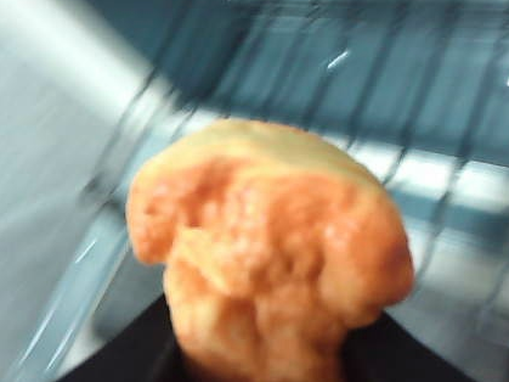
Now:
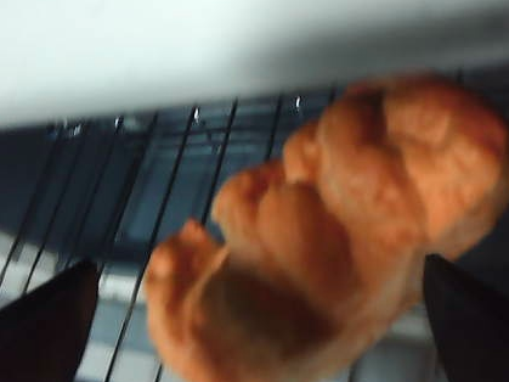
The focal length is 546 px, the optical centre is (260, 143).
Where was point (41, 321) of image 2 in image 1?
on the gripper
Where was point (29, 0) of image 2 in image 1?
out of view
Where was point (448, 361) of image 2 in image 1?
on the gripper
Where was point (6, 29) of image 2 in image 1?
out of view
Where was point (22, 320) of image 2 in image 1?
on the gripper
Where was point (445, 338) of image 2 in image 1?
on the gripper
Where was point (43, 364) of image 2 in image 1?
on the gripper
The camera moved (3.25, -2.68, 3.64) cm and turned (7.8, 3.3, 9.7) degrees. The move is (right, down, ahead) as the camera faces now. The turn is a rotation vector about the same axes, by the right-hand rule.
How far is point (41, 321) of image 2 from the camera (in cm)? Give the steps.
In image 1: it moves with the camera, so can't triangulate
Depth by eye ≈ 9.6 cm
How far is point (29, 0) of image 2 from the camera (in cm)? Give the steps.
In image 1: out of view, so can't triangulate
Depth by eye ≈ 8.1 cm
